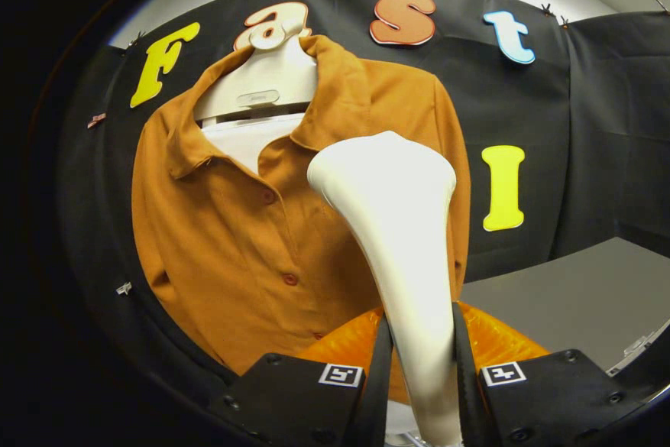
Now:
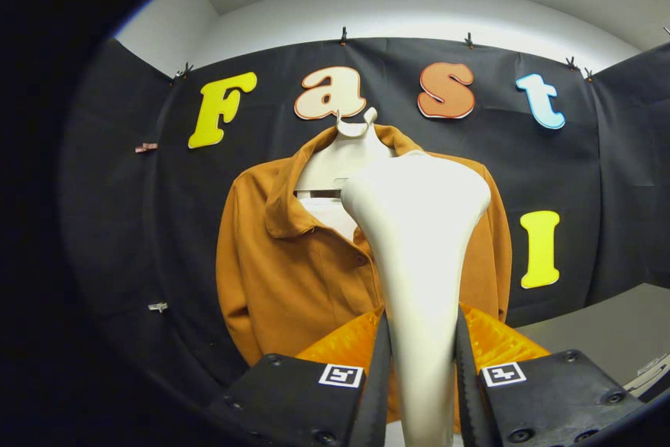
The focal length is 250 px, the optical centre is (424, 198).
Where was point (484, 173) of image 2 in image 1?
[434, 82]
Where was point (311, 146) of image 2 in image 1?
[219, 66]
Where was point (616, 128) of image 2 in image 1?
[590, 73]
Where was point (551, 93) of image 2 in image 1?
[522, 31]
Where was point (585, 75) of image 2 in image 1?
[561, 22]
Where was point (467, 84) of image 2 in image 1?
[428, 13]
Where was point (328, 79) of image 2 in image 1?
[273, 15]
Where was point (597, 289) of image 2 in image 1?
[563, 237]
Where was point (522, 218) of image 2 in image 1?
[484, 152]
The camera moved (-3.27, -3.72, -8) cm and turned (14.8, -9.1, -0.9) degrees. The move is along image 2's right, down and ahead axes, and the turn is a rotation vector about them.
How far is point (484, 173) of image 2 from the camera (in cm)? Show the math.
In image 1: (434, 82)
Lens distortion: too large to triangulate
Depth by eye ≈ 35.5 cm
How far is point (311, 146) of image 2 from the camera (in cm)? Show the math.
In image 1: (219, 66)
Lens distortion: too large to triangulate
Depth by eye ≈ 30.5 cm
